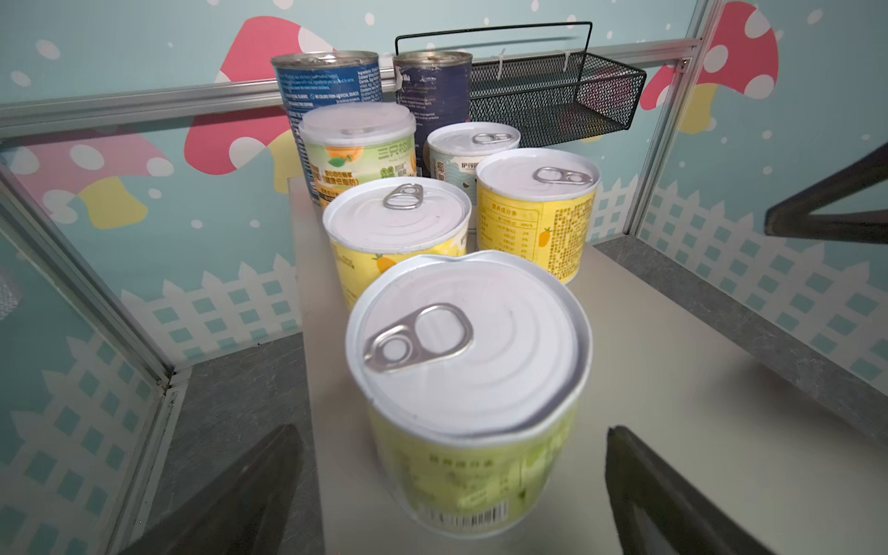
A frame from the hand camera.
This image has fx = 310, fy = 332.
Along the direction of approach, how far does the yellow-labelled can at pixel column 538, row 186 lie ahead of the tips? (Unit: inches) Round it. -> Around 5 inches.
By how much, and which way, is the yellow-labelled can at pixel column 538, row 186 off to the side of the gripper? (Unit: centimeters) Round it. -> 5 centimeters to the right.
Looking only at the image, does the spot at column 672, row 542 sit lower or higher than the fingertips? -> Lower.
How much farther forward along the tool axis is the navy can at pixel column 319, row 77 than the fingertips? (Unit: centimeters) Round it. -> Around 21 centimeters.
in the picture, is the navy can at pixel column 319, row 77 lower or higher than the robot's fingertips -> Higher.
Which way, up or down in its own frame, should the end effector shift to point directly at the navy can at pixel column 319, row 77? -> Up.
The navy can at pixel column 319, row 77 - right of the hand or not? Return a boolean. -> False
